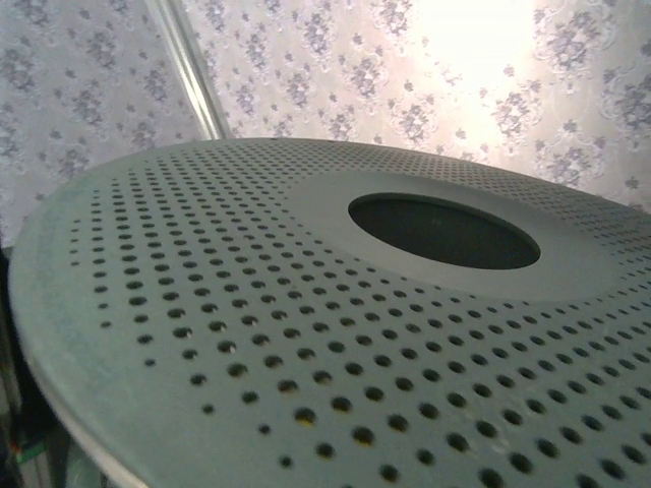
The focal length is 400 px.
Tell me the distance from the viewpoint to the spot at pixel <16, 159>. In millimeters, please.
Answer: Looks like 500 mm.
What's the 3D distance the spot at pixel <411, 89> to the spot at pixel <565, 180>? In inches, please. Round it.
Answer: Just about 8 in.
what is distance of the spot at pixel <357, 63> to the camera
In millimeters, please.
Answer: About 510 mm from the camera.
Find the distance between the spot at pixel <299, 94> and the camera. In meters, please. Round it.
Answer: It's 0.59 m away.
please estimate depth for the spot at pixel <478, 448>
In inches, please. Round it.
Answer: 2 in from the camera.
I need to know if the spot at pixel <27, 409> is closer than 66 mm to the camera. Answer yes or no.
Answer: no
